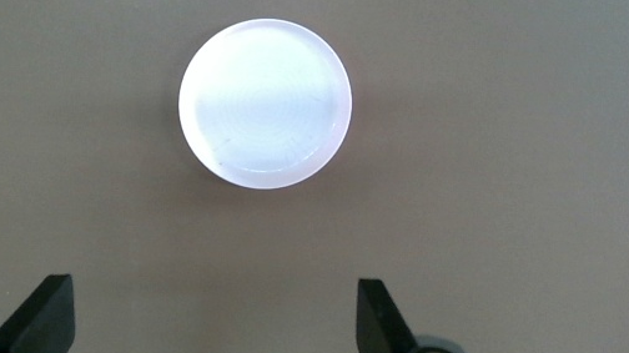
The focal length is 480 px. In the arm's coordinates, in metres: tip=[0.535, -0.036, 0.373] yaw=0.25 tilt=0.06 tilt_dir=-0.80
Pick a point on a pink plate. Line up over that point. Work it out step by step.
Pink plate: at (265, 104)
Going straight down, the gripper lands at: (228, 112)
Gap right in the picture ≈ 0.041 m
Gap up in the picture ≈ 0.008 m
Picture right, in the arm's axes = (cos(yaw), sin(yaw)) = (cos(0.25), sin(0.25)) = (0.969, 0.247)
Picture up, in the arm's axes = (-sin(yaw), cos(yaw)) = (-0.247, 0.969)
Move = gap right × picture right + gap up × picture up = 0.041 × (0.969, 0.247) + 0.008 × (-0.247, 0.969) = (0.038, 0.018) m
Goal = tip + move = (0.535, -0.036) + (0.038, 0.018) = (0.573, -0.018) m
Length of the move = √(0.038² + 0.018²) = 0.042 m
Lined up before moving (within 0.02 m)? 0.042 ≥ 0.02, so no
